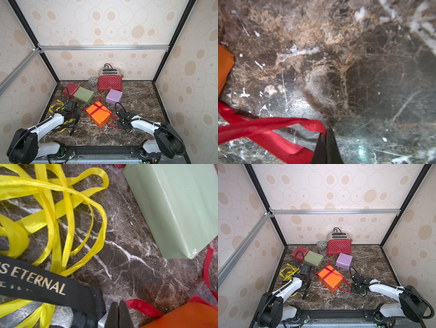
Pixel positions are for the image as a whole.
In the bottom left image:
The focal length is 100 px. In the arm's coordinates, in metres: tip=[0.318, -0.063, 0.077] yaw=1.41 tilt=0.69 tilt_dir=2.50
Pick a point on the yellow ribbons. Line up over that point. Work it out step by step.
Yellow ribbons: at (52, 206)
Going straight down, the gripper lands at: (102, 290)
Offset right in the picture ≈ -0.071 m
Offset up in the picture ≈ 0.107 m
Picture right, in the arm's axes = (cos(yaw), sin(yaw)) = (cos(1.41), sin(1.41)) = (0.160, 0.987)
Picture up, in the arm's axes = (-sin(yaw), cos(yaw)) = (-0.987, 0.160)
Move = offset right × picture right + offset up × picture up = -0.071 × (0.160, 0.987) + 0.107 × (-0.987, 0.160) = (-0.117, -0.053) m
New position = tip + move = (0.318, -0.063) + (-0.117, -0.053) = (0.201, -0.116) m
Distance to move = √((-0.117)² + (-0.053)²) = 0.128 m
Lined up before the move (within 0.02 m)? 0.128 ≥ 0.02, so no
